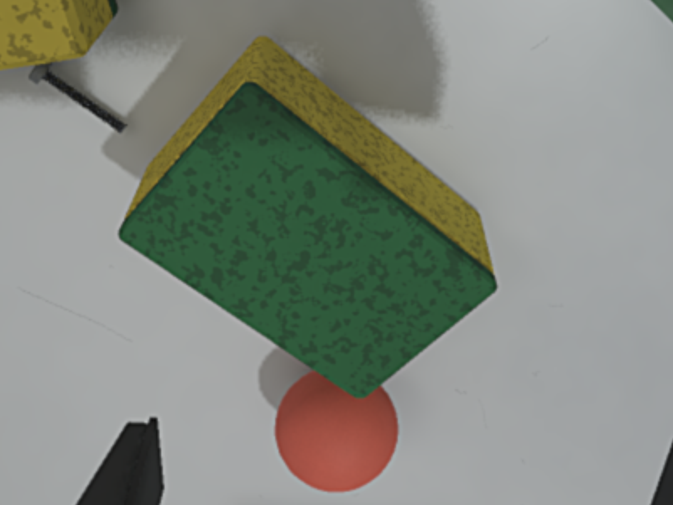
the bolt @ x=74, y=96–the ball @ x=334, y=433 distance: 130 millimeters.
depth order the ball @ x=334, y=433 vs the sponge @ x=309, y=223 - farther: The ball.
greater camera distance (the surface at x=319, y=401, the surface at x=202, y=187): The surface at x=319, y=401.
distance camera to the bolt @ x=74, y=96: 244 millimeters.
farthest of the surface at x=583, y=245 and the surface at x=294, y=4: The surface at x=583, y=245.
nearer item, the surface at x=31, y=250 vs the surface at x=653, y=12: The surface at x=653, y=12.
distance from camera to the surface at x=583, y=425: 318 millimeters.
